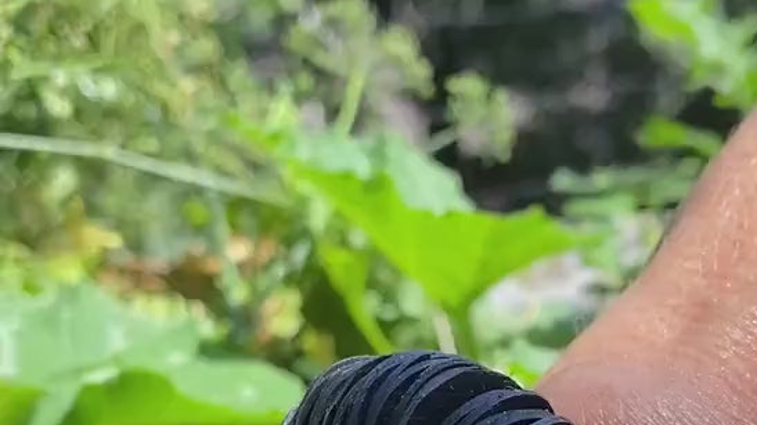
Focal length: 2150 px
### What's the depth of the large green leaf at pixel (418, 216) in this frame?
Approx. 85.5 cm

